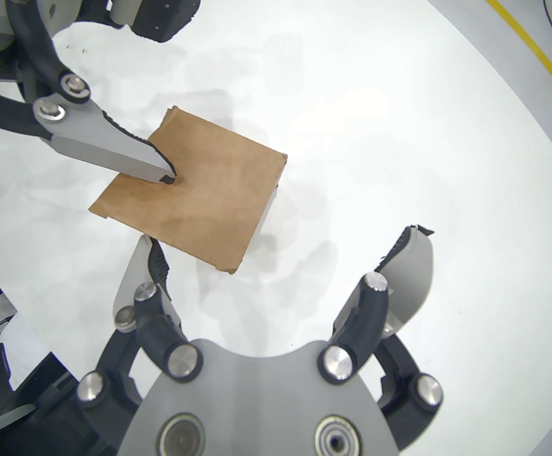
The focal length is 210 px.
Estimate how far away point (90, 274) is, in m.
0.207
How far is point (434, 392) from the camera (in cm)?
5.7
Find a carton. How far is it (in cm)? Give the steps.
Pixel: (208, 194)
Endpoints: (162, 242), (216, 124)
Apparent size = sqrt((216 - 162)**2 + (242 - 124)**2) = 130 px
Actual size ~ 7.7 cm
Distance from the camera = focal length * actual size / apparent size = 210 * 7.7 / 130 = 12.4 cm
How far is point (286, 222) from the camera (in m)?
0.210
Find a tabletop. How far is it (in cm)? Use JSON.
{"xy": [388, 129], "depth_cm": 21.4}
